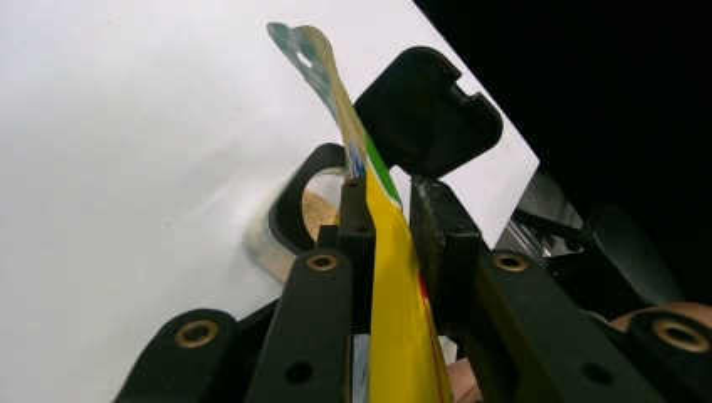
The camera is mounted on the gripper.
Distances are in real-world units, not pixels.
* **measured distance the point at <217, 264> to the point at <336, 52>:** 23.6 centimetres
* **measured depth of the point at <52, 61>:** 23.9 centimetres
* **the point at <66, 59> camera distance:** 24.4 centimetres
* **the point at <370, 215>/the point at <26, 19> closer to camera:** The point at <370, 215>
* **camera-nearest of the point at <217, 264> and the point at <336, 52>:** The point at <217, 264>
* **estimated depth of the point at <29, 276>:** 20.4 centimetres
